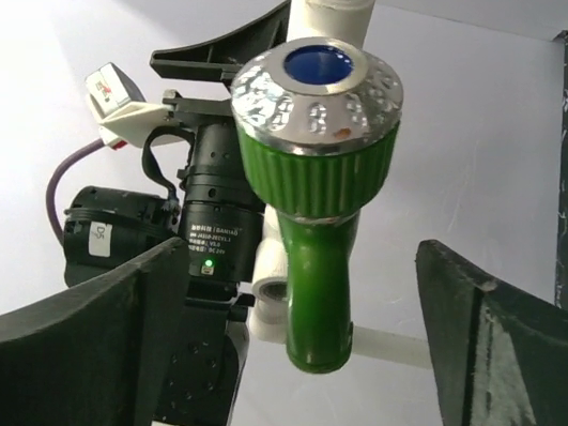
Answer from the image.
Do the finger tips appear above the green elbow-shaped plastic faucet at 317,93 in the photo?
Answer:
No.
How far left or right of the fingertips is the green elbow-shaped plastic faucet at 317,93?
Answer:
Right: 6 millimetres.
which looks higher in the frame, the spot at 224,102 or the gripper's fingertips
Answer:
The spot at 224,102.
